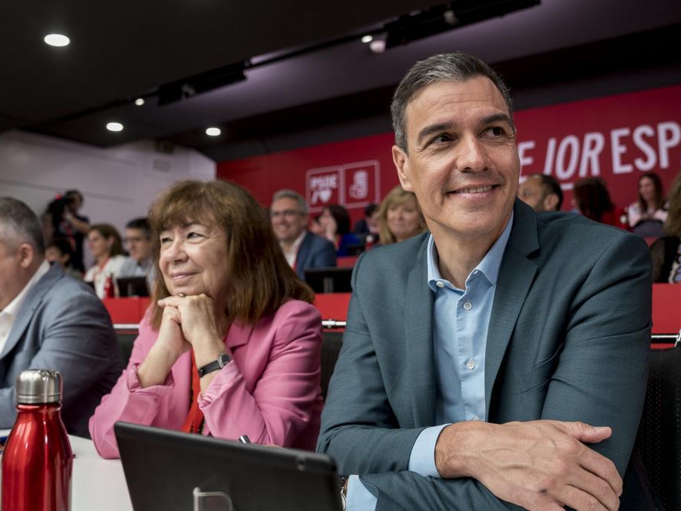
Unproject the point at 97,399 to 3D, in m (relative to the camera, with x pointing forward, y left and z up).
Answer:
(1.97, 0.73, -0.43)

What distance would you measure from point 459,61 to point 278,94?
7262 millimetres

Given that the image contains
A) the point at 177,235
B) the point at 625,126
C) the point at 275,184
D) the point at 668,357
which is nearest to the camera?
the point at 668,357

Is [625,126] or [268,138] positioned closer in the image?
[625,126]

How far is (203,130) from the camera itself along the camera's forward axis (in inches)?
395

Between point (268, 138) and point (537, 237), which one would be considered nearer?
point (537, 237)

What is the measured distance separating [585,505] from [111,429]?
0.95 m

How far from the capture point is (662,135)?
7.22 meters

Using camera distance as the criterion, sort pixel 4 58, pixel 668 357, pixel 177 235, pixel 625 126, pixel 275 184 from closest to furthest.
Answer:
pixel 668 357 < pixel 177 235 < pixel 4 58 < pixel 625 126 < pixel 275 184

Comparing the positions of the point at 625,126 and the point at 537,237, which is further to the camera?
the point at 625,126

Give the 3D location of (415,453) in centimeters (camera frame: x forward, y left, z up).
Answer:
(106, -12, -32)

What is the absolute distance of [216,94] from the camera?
26.8 ft

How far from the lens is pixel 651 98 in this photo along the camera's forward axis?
7289 mm

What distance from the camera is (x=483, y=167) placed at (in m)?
1.19

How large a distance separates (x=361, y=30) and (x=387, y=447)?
20.1ft

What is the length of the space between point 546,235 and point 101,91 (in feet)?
22.5

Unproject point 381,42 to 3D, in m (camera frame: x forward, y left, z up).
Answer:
(6.86, -0.43, 2.22)

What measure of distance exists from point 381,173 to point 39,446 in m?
8.47

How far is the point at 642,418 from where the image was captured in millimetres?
1177

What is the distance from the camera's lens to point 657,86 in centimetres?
731

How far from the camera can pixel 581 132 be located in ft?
25.2

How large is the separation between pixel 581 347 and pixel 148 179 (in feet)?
34.5

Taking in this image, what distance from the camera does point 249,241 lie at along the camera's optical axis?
175cm
